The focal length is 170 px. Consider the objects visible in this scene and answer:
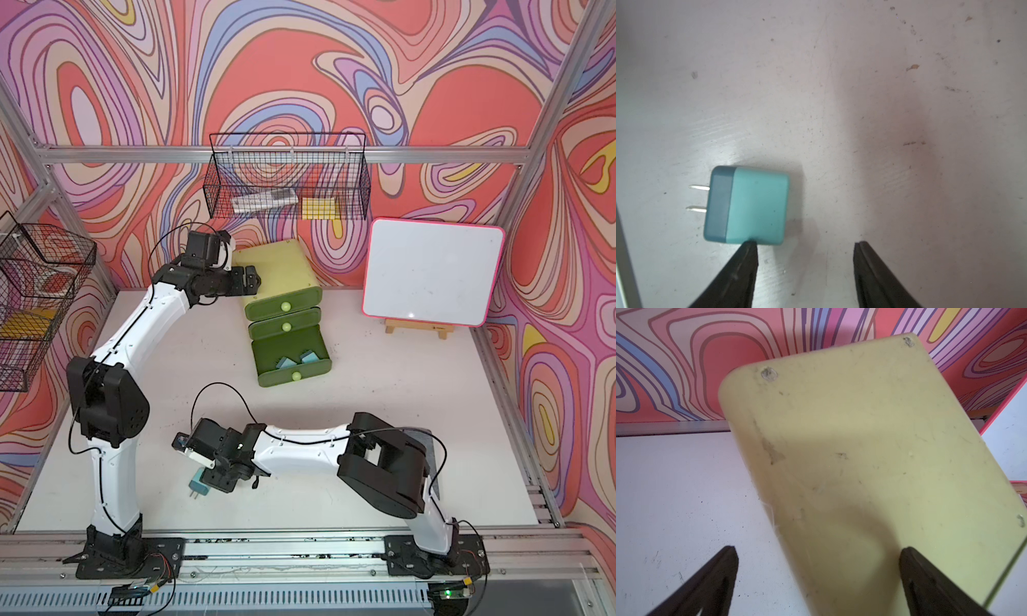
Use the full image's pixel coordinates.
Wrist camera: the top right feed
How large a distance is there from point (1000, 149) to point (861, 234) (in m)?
0.127

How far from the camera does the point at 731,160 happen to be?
118 millimetres

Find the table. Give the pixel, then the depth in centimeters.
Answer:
(890,106), 13.6 centimeters

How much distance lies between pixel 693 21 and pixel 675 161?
96 mm

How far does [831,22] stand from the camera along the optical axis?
133 millimetres

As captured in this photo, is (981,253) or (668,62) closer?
(668,62)

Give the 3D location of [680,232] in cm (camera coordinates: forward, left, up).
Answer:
(11.1, 9.6, -5.0)

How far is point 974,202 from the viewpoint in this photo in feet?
0.462

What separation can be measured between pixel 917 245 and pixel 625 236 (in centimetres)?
20.3

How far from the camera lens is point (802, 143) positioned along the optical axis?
0.125m

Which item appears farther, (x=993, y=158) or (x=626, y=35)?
(x=993, y=158)

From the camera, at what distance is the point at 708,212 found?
91 millimetres

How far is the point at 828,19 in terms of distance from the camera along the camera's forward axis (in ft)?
0.435

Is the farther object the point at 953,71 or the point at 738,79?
the point at 953,71

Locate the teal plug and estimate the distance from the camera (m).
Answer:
(755, 205), 0.095 m

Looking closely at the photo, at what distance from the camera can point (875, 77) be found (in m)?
0.135

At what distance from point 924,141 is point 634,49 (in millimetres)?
220

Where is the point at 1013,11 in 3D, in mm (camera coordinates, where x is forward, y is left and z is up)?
(155, -158, 110)

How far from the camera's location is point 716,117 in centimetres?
11.8
